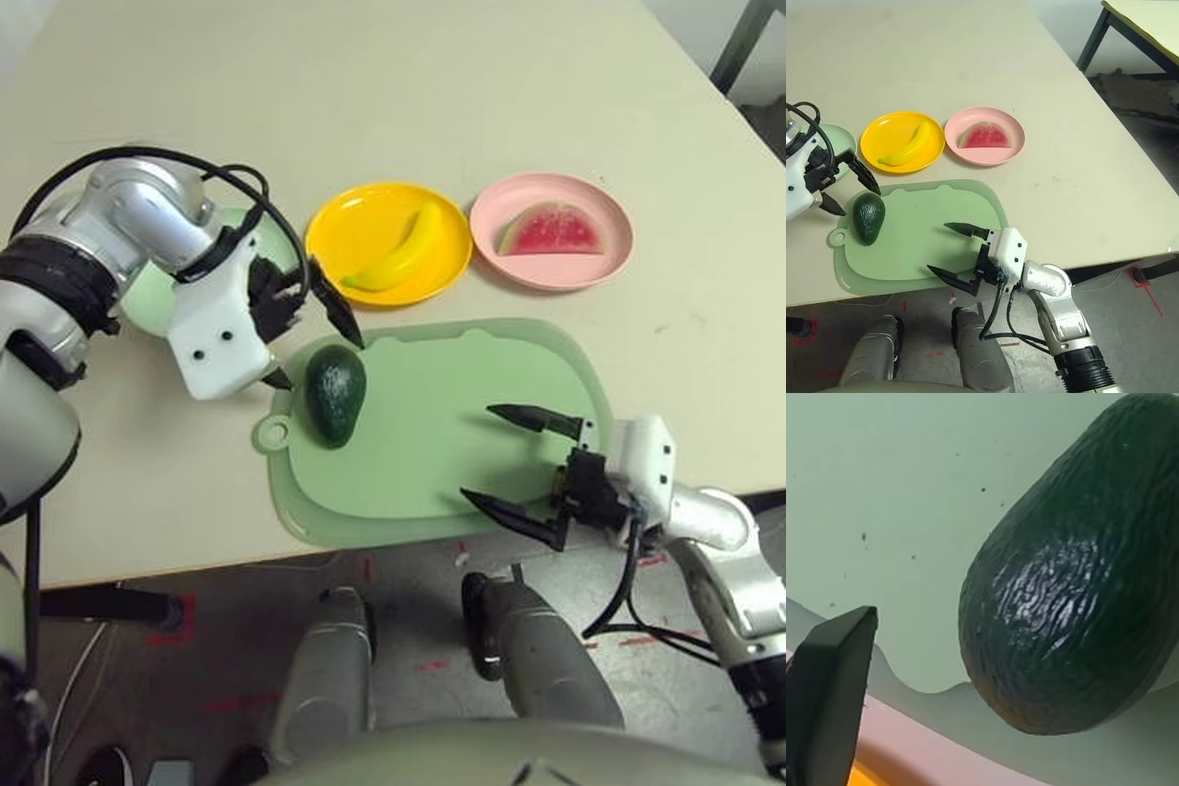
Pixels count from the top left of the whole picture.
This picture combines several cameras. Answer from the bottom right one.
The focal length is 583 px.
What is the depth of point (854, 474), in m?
0.213
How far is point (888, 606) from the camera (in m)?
0.216
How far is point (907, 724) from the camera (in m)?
0.224
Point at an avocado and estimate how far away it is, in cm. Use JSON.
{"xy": [1092, 564], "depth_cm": 12.4}
